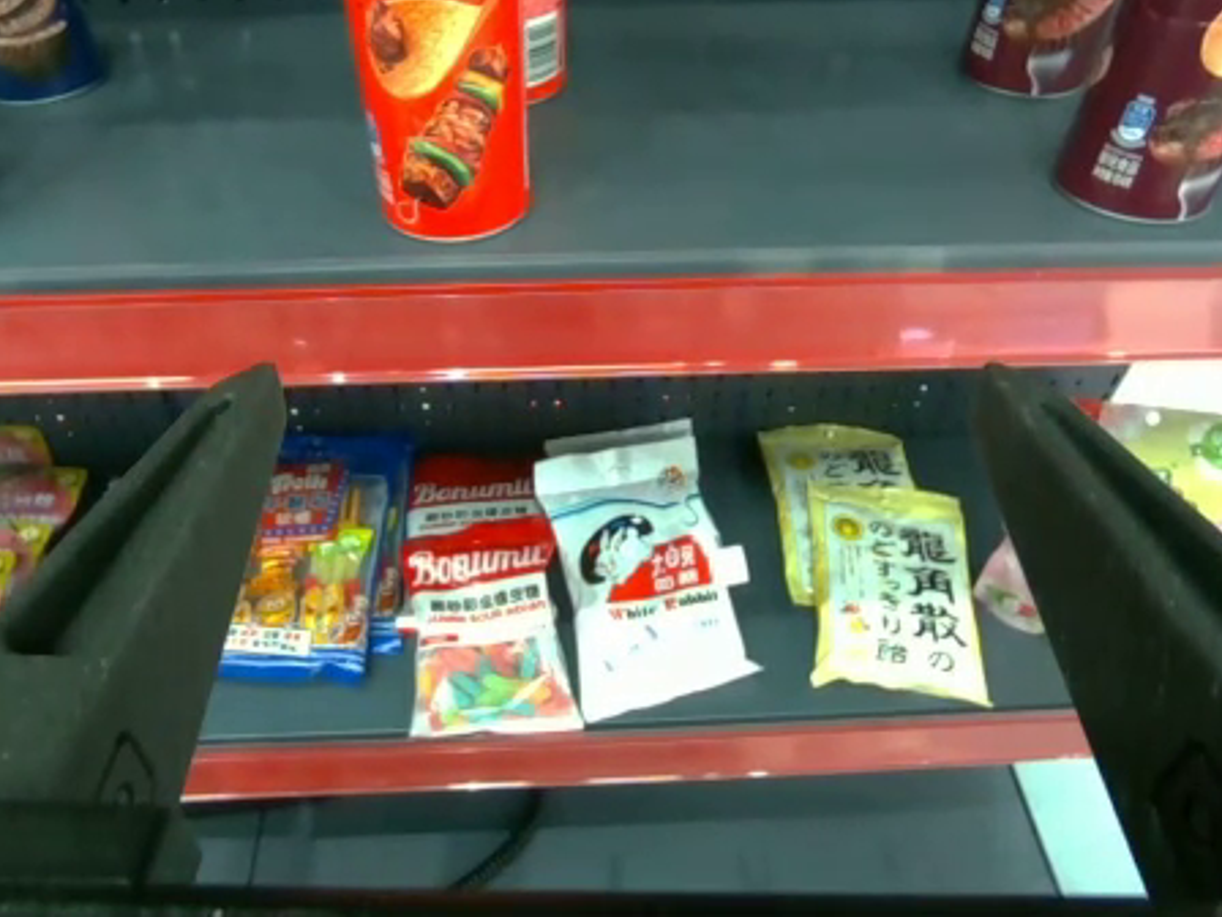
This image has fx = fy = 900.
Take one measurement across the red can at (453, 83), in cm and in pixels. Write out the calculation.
Real size ≈ 6.2 cm
Edges: (364, 89), (525, 79)
Apparent size = √((525 - 364)² + (89 - 79)²) = 161 px
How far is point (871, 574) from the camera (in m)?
0.749
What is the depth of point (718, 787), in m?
1.044
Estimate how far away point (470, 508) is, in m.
0.780
